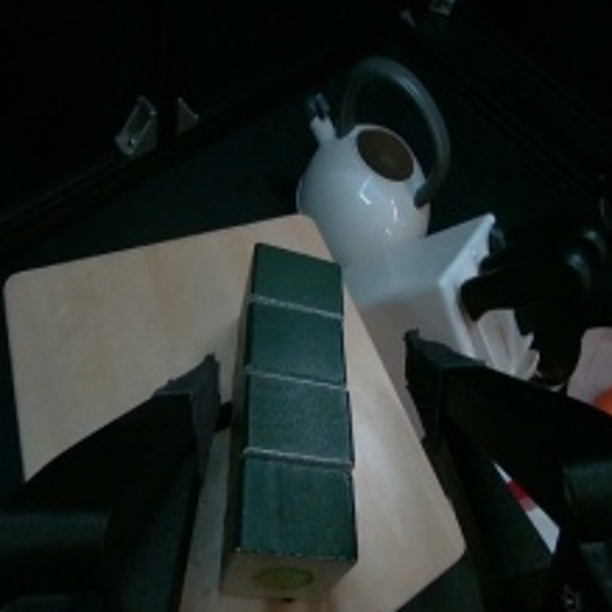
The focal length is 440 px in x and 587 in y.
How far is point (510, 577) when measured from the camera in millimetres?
103

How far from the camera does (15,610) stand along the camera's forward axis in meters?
0.069

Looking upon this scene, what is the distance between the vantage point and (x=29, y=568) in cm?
6.9

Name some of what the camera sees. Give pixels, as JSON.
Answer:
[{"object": "green sushi roll", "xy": [297, 426]}, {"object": "cutting board", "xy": [113, 328]}, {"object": "white kettle", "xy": [378, 188]}]

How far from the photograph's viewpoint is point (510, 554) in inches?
4.12
